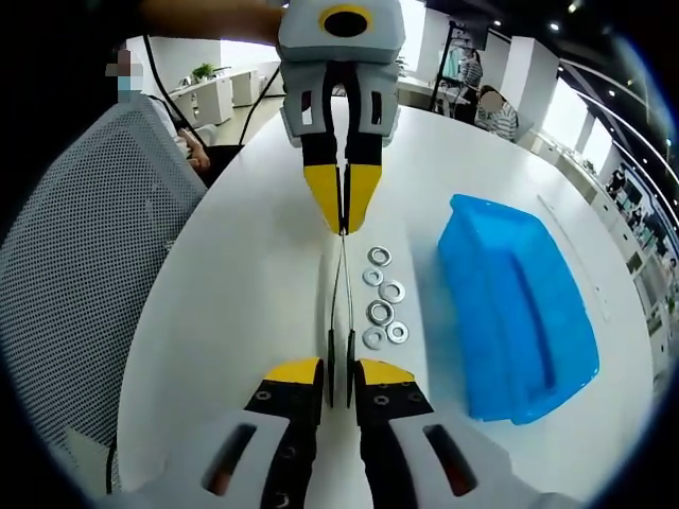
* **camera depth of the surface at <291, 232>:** 18.9 centimetres
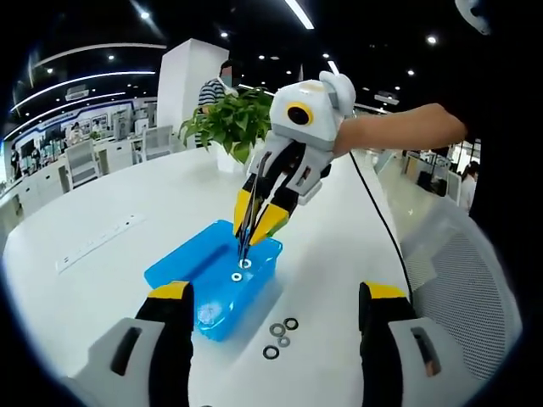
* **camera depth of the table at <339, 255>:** 32.2 centimetres
